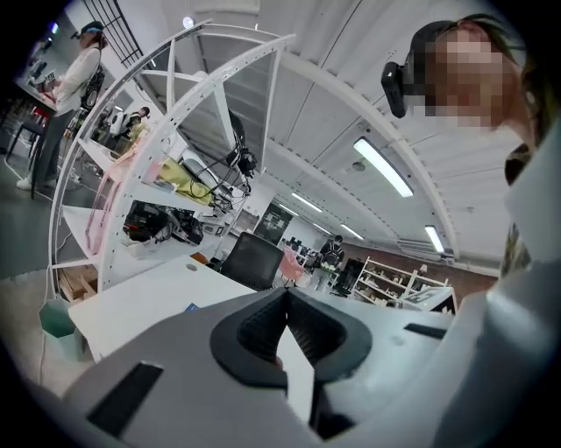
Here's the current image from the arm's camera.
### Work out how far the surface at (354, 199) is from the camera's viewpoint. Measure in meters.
3.14

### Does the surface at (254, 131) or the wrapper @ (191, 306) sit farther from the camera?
surface at (254, 131)

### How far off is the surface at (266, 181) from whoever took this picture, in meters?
4.69

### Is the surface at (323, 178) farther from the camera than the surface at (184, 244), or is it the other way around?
surface at (323, 178)

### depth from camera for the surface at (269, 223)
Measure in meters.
4.57

